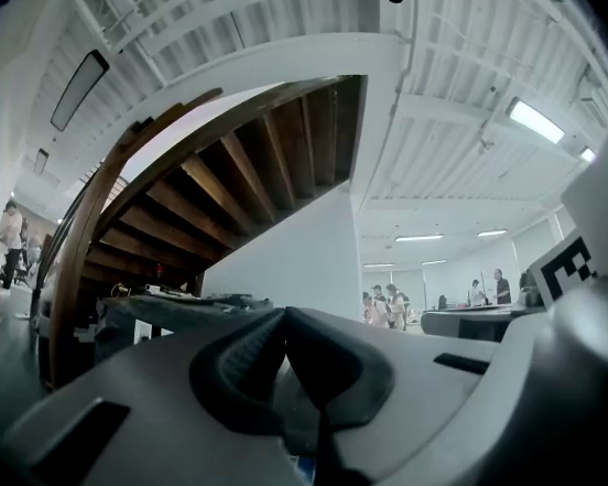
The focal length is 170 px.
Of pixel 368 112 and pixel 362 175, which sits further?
pixel 362 175

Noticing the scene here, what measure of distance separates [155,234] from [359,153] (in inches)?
81.41

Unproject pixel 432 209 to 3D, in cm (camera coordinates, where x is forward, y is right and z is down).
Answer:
(282.9, 250.3, -57.4)

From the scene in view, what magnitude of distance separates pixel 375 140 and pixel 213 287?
2.508 m

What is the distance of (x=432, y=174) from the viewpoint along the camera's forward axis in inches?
85.26

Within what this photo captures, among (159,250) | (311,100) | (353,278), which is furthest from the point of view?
(353,278)

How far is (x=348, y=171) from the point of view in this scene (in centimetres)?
206.6

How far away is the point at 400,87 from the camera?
33.85 inches

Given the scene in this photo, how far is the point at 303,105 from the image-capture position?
95.1 centimetres

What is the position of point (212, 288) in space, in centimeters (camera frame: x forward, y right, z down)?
(197.1, -117.9, 61.6)

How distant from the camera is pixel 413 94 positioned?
108.3 cm

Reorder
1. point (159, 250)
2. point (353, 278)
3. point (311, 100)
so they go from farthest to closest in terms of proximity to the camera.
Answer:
point (353, 278) > point (159, 250) > point (311, 100)

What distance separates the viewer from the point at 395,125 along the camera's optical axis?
120.1 centimetres

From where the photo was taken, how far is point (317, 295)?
1867 mm

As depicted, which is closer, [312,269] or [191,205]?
[191,205]

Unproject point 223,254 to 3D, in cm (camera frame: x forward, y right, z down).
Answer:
(200.9, -103.7, 15.9)

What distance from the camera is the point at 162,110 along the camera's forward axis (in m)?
0.876

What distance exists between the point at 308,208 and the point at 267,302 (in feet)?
4.098

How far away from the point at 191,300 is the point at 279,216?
5.160 ft

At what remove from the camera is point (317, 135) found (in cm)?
136.9

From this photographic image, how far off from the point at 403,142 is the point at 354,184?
2.664 ft

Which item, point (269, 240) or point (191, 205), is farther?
point (269, 240)

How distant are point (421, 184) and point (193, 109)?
126.37 inches
